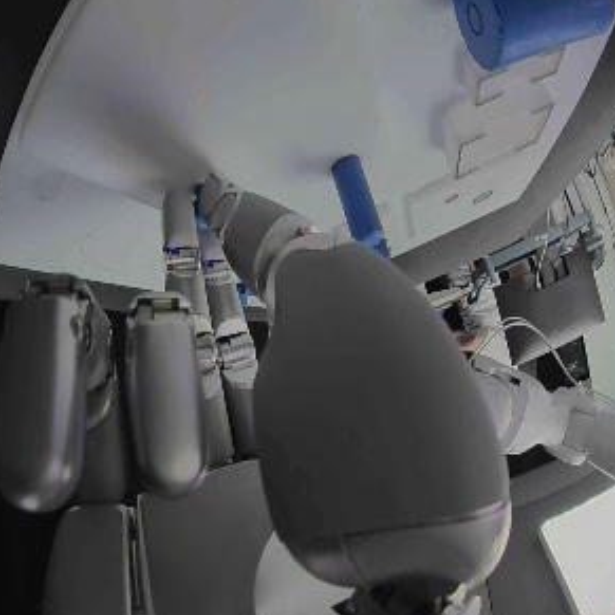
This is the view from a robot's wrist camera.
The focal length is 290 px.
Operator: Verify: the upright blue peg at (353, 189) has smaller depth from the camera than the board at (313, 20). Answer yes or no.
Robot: no
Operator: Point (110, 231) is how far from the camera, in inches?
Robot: 6 inches
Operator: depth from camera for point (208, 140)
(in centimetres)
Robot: 10 centimetres
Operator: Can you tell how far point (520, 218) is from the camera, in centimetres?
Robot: 44 centimetres
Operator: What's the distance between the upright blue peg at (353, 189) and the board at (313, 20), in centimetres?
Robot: 7 centimetres
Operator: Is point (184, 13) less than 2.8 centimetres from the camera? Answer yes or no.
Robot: no
